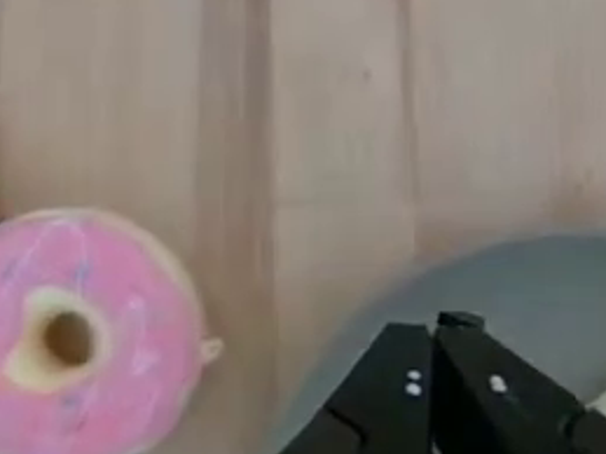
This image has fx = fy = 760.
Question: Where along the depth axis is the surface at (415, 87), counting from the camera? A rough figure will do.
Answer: 25 centimeters

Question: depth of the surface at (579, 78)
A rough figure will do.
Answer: 25 centimeters

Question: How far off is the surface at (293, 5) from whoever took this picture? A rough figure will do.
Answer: 26 centimeters

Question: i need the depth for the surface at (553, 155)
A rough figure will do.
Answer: 25 centimeters

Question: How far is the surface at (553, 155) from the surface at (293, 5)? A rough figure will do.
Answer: 10 centimeters

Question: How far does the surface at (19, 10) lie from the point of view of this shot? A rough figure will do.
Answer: 26 centimeters

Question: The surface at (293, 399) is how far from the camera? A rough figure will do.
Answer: 25 centimeters

